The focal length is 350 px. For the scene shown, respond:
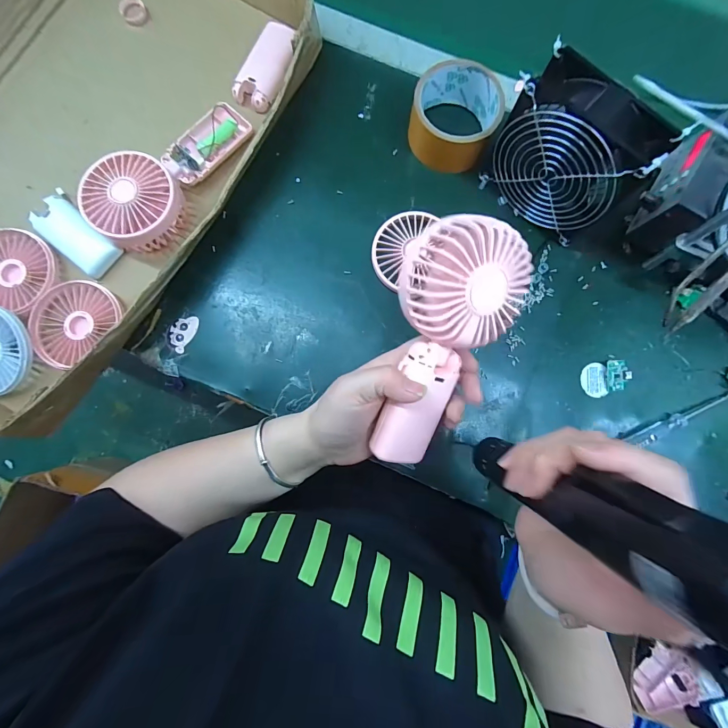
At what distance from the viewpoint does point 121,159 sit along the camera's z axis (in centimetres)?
32.8

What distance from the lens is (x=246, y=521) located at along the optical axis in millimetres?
247

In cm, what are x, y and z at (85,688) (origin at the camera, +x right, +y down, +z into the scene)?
(-11.6, 13.5, 14.4)

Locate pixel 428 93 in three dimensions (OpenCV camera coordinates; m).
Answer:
(0.068, -0.287, 0.366)

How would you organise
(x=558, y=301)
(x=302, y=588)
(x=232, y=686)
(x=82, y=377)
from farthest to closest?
(x=558, y=301)
(x=82, y=377)
(x=302, y=588)
(x=232, y=686)

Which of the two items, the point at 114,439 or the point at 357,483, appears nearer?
the point at 357,483

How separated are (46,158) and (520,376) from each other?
1.810ft

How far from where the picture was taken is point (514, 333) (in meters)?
0.357

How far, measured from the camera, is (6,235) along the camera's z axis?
34.5 cm

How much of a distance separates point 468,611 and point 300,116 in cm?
49.1

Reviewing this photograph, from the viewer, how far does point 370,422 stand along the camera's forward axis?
0.266 m

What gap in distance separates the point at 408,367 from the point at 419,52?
38.4cm

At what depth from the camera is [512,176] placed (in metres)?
0.337

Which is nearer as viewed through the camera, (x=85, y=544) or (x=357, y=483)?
(x=85, y=544)

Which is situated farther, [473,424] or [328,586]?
[473,424]

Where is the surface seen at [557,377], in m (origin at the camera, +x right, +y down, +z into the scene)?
(0.195, 0.013, 0.349)

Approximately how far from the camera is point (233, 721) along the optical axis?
0.150 meters

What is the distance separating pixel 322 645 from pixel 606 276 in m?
0.406

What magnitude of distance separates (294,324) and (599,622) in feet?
1.038

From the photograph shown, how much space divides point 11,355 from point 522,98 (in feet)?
1.667

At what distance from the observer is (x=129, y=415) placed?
3.319 ft

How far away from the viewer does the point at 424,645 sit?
21.8 centimetres

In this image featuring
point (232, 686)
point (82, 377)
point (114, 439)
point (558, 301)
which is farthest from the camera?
point (114, 439)
